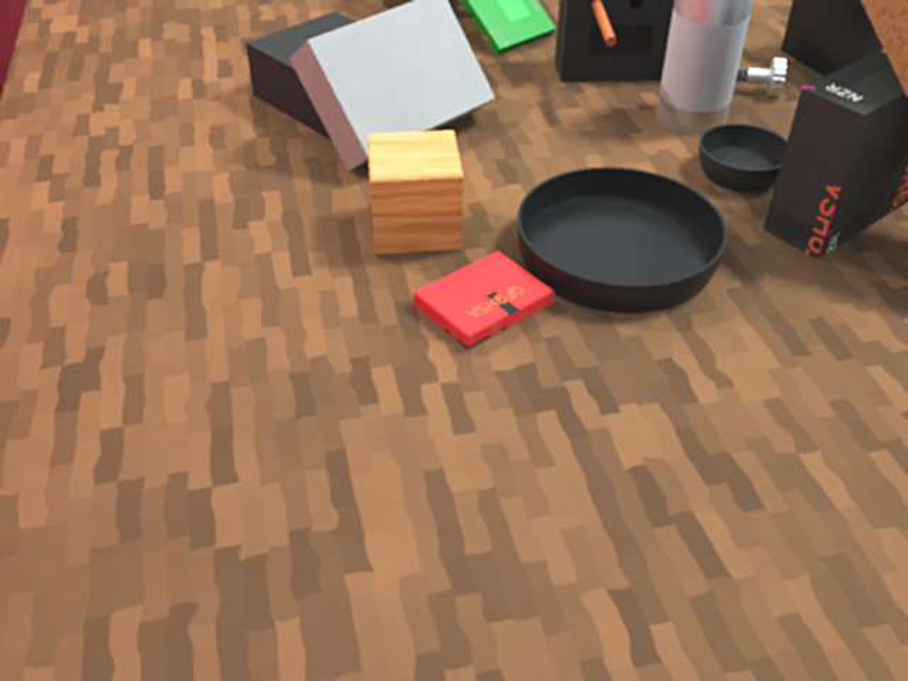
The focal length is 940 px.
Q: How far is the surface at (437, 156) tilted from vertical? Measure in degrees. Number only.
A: 90
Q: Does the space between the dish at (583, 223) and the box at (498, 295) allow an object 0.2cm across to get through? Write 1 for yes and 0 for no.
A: 1
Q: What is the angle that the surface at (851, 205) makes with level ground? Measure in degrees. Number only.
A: 90
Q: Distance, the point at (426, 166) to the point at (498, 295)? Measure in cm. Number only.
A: 7.5
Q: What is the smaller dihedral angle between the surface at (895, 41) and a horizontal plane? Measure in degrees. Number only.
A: 90
